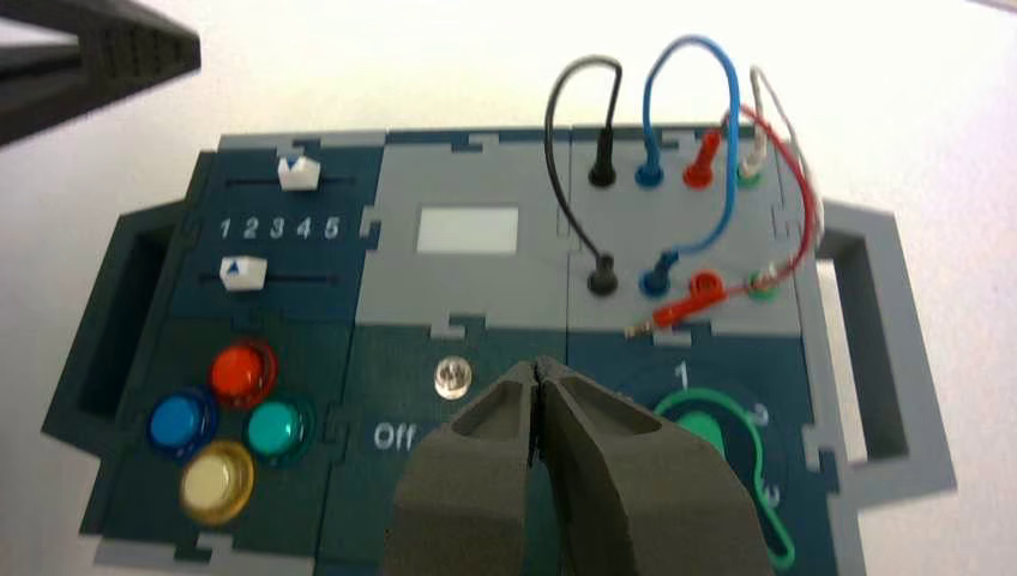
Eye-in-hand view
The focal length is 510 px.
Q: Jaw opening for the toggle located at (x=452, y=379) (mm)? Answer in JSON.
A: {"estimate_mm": 17}
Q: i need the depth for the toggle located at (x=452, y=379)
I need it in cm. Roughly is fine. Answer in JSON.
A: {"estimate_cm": 22}
